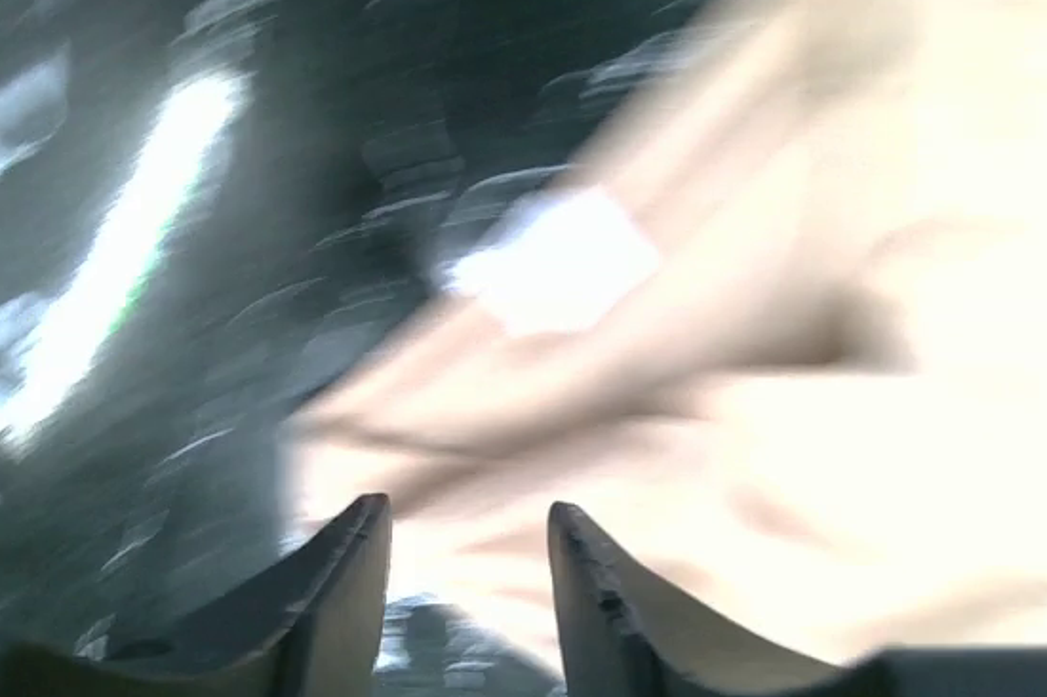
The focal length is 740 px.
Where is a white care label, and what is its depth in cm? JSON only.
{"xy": [566, 256], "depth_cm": 22.5}
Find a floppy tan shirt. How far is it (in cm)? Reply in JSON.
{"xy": [821, 421], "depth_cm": 26.8}
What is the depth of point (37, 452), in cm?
21.3
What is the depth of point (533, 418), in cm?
24.2
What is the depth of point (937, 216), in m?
0.249
